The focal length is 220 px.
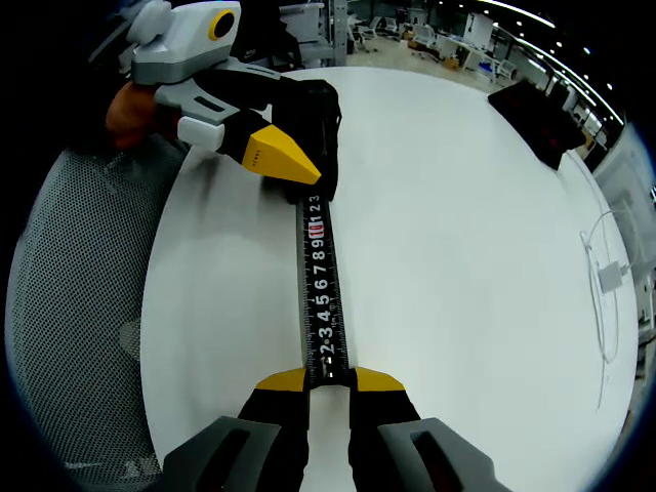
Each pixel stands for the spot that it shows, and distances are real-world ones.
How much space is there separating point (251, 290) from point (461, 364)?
164 mm

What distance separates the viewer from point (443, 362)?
125 millimetres

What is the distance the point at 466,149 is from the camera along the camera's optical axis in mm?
212

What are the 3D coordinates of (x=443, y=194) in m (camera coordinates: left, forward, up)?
(-0.108, 0.180, 0.063)

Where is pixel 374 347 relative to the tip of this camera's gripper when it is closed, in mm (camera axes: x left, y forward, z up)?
(-25, 7, 4)

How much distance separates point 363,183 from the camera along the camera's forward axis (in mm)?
184

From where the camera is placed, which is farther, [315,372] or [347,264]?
[347,264]

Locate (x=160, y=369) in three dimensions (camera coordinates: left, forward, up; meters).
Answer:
(0.141, 0.122, -0.091)

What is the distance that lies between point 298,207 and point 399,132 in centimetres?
16.3

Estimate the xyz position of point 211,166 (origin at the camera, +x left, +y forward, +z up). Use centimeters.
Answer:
(13.6, 20.7, 10.8)

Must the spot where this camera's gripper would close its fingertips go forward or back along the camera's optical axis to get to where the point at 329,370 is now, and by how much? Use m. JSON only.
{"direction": "back", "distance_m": 0.020}

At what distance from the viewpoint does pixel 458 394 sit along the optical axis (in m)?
0.12

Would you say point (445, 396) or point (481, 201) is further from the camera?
point (481, 201)

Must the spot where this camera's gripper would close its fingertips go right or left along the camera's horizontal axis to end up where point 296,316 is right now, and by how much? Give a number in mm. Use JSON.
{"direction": "left", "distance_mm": 26}

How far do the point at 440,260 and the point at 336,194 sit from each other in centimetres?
10.2

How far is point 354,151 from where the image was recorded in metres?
0.20

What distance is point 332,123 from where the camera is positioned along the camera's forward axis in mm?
132

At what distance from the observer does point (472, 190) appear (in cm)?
18.4

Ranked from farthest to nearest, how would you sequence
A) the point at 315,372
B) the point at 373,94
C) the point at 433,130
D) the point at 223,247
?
1. the point at 373,94
2. the point at 433,130
3. the point at 223,247
4. the point at 315,372

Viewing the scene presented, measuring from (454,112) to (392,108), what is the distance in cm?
12.3

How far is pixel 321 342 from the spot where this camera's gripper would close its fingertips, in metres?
0.02

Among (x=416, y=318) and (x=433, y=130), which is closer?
(x=416, y=318)

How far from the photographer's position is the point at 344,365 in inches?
4.21

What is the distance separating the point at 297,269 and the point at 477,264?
14.6 centimetres

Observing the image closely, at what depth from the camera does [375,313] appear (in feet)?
0.46

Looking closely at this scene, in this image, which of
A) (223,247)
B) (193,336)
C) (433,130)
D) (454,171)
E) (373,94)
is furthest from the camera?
(373,94)

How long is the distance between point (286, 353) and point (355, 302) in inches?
2.26
